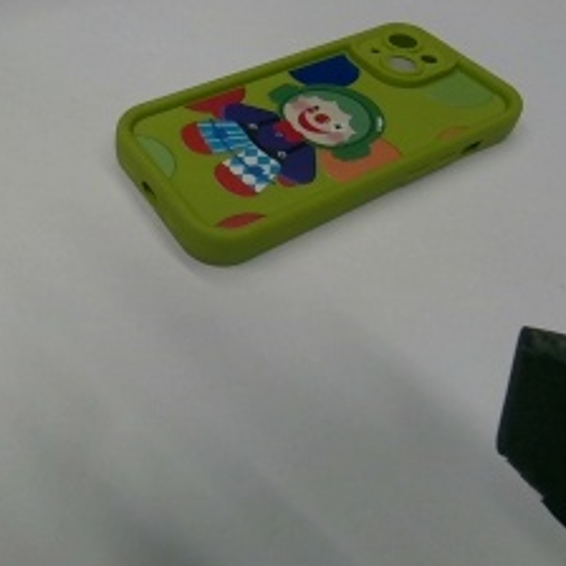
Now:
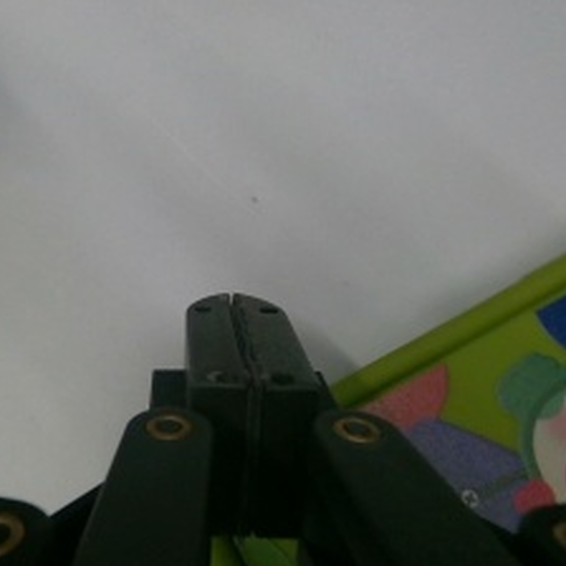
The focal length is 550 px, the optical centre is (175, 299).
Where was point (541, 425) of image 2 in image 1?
[286, 102]
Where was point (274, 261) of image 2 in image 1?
[160, 71]
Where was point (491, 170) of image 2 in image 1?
[272, 38]
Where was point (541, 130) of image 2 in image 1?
[297, 24]
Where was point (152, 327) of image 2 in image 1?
[95, 96]
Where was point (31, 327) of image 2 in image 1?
[26, 99]
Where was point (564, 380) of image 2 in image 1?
[297, 88]
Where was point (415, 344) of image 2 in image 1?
[227, 80]
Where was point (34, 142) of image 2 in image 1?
[26, 32]
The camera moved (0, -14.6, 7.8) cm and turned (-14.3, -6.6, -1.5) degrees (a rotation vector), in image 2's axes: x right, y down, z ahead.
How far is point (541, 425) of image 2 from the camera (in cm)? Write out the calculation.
Same point in image 1: (286, 102)
Lens distortion: small
Corrected for the turn = (286, 102) rotated by (14.3, 6.6, 1.5) degrees = (383, -78)
Disparity in y = -78 - 425 = -503 px
Pixels from centre = -78 - 299 = -377 px
Depth = (focal length * move down - pixels from centre * move ahead) / disparity = (550 * (-14.6) - (-377) * 7.8) / (-503) = (-8030 - (-2940.6)) / (-503) = -5089.4 / (-503) = 10.1 cm
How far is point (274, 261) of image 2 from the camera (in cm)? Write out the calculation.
Same point in image 1: (160, 71)
Lens distortion: small
Corrected for the turn = (160, 71) rotated by (14.3, 6.6, 1.5) degrees = (235, -114)
Disparity in y = -114 - 261 = -375 px
Pixels from centre = -114 - 299 = -413 px
Depth = (focal length * move down - pixels from centre * move ahead) / disparity = (550 * (-14.6) - (-413) * 7.8) / (-375) = (-8030 - (-3221.4)) / (-375) = -4808.6 / (-375) = 12.8 cm
